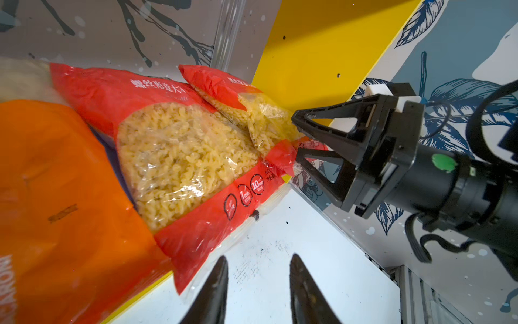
To back off from the orange bag at (56, 196), should the gripper slide right or left?
Right.

which way does the red bag at (252, 112) move in the image to get to the orange bag at (56, 196), up or down?
Down.

right or left: where does the red bag at (252, 112) have to go to get to the orange bag at (56, 196)?
Left.

To get the orange bag at (56, 196) over to the red bag at (252, 112), would it have to move closer to the camera or farther from the camera?
Farther.

